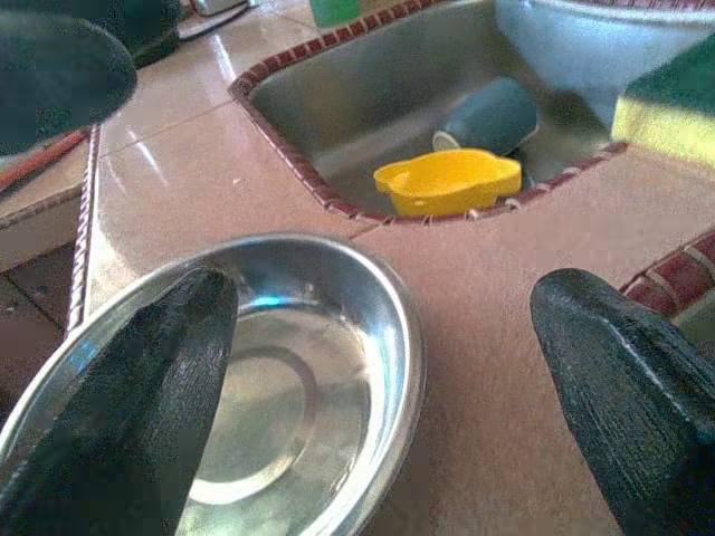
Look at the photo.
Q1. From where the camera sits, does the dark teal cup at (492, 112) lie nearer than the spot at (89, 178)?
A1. no

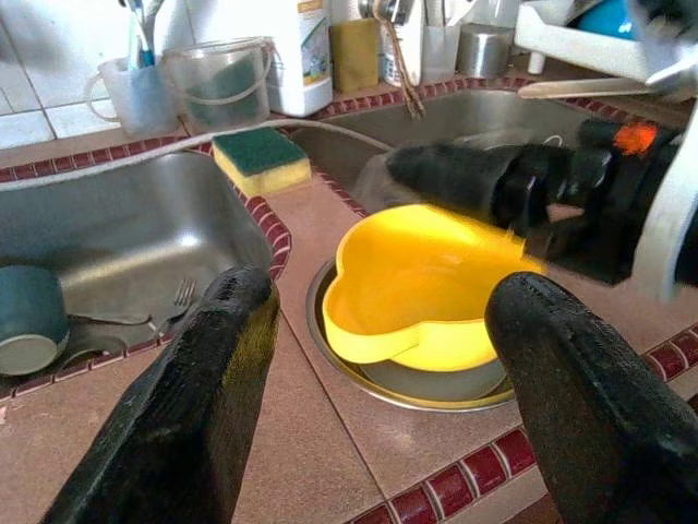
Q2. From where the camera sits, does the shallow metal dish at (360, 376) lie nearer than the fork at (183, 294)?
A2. yes

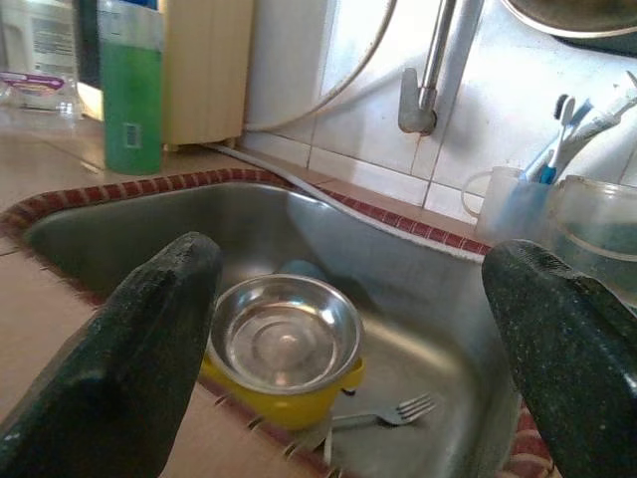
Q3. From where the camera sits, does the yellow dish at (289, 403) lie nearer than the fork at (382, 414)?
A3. yes

